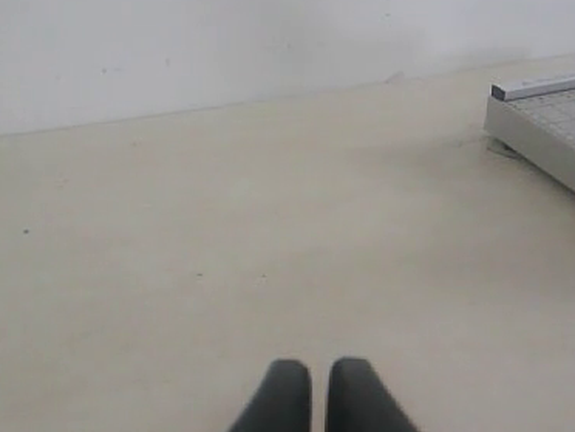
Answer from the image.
| depth of point (125, 171) (centimetres) | 59 |
| point (146, 349) observed depth (centimetres) | 41 |
| point (238, 78) z-depth (centimetres) | 69 |
| point (388, 355) depth (from camera) (centimetres) | 40 |
| point (248, 229) z distance from camera (centimetres) | 51 |
| distant one of point (552, 27), point (277, 276) | point (552, 27) |
